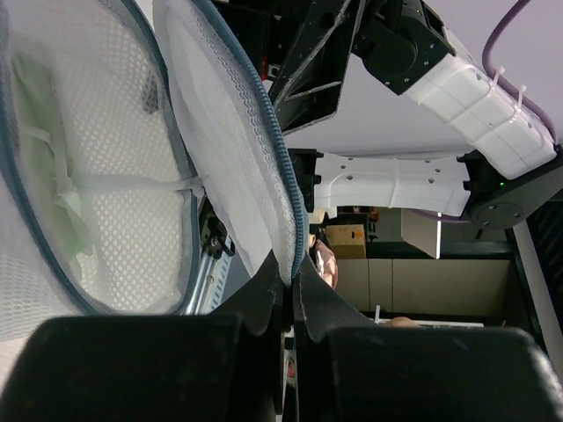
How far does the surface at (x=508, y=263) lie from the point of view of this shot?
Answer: I'd estimate 395.4 centimetres.
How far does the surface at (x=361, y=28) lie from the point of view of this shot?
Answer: I'd estimate 27.6 centimetres.
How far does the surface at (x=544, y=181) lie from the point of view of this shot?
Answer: I'd estimate 37.2 centimetres.
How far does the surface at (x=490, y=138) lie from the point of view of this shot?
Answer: I'd estimate 36.2 centimetres.
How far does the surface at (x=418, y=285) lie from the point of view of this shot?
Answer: I'd estimate 444.3 centimetres.
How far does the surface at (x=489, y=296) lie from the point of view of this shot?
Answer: I'd estimate 419.9 centimetres.
